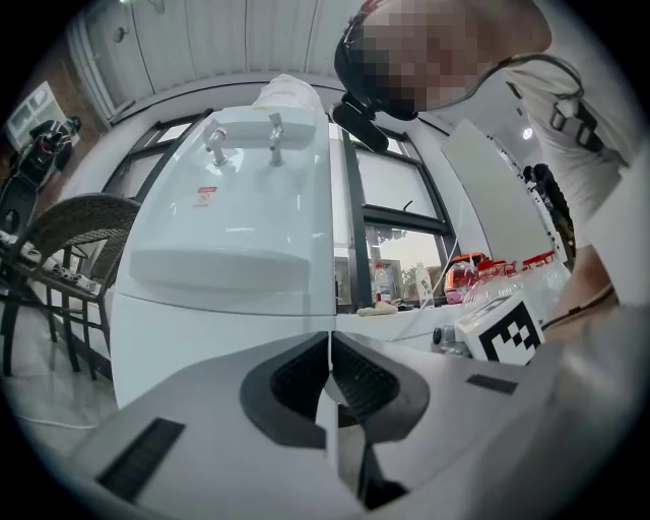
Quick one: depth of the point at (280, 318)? About 0.141 m.
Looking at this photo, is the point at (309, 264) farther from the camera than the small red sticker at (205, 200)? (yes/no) No.
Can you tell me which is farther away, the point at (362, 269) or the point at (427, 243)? The point at (427, 243).
